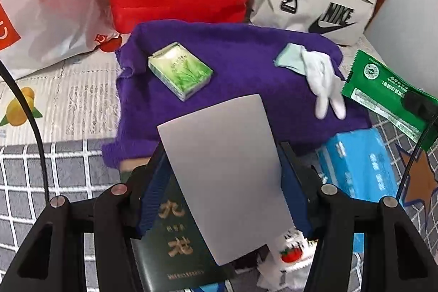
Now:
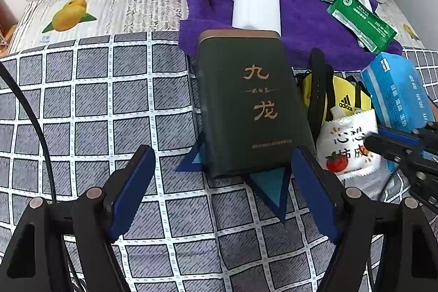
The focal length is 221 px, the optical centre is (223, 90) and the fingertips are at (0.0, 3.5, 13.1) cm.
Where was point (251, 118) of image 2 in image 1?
[166, 254]
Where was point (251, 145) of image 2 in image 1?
[167, 275]
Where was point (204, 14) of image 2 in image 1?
[131, 123]
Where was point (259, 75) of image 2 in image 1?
[174, 212]
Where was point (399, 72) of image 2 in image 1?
[357, 154]
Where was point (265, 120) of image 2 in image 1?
[181, 255]
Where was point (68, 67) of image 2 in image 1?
[22, 174]
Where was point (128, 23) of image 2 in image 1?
[69, 122]
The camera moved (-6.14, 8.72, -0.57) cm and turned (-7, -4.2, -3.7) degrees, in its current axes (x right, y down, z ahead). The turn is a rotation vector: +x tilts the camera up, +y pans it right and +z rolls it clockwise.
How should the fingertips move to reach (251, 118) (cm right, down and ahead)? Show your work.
Match in image 1: (166, 254)
Lens distortion: too large to triangulate
Depth by eye ≈ 15.5 cm
Right of the camera = (x - centre x) × depth / focal length = (251 - 223) × 15.5 / 221 = 2.0 cm
Down from the camera = (y - centre y) × depth / focal length = (118 - 90) × 15.5 / 221 = 2.0 cm
Offset = (right, down, depth) - fingertips = (2.0, 2.0, 15.5) - (0.0, 3.5, 13.1) = (2.0, -1.5, 2.4) cm
Between the fingers? no
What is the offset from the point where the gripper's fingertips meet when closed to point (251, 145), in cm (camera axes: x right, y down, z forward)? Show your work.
Match in image 1: (167, 275)
Lens distortion: too large to triangulate
Depth by eye ≈ 14.6 cm
Right of the camera = (x - centre x) × depth / focal length = (251 - 223) × 14.6 / 221 = 1.8 cm
Down from the camera = (y - centre y) × depth / focal length = (145 - 90) × 14.6 / 221 = 3.6 cm
Offset = (right, down, depth) - fingertips = (1.8, 3.6, 14.6) - (0.0, 3.5, 13.1) = (1.8, 0.1, 1.5) cm
Between the fingers? maybe
